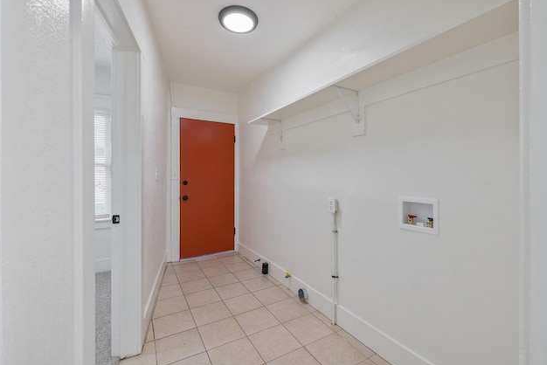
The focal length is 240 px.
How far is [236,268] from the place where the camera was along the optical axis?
308cm

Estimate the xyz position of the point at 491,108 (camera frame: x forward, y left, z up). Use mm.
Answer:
(1126, -1043, 352)

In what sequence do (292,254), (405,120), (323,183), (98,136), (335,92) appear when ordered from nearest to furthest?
(405,120)
(335,92)
(323,183)
(292,254)
(98,136)

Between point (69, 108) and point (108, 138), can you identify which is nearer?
point (69, 108)

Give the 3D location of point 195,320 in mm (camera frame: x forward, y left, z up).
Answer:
(1978, 653, -1161)

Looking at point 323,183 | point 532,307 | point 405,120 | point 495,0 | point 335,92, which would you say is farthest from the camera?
point 323,183

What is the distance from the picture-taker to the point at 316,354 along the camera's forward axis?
5.27 feet

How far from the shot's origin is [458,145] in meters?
1.23

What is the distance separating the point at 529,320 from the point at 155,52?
2.83 metres

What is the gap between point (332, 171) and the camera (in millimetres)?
1997

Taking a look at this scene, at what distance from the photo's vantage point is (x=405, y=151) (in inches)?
57.9

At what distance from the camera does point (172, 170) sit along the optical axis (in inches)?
130

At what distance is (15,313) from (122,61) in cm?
160

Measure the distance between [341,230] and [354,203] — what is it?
10.5 inches

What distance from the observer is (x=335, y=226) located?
1970 mm

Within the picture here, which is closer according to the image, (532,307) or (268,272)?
(532,307)

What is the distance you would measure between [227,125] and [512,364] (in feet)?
11.8

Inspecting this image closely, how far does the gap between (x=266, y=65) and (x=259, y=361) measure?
9.21 ft

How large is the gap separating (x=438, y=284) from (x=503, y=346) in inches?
13.0

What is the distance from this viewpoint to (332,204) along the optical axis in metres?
1.95

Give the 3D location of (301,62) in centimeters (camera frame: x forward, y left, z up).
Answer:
(229, -27, 116)

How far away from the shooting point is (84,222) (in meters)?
0.72

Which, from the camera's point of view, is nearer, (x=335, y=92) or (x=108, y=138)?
(x=335, y=92)
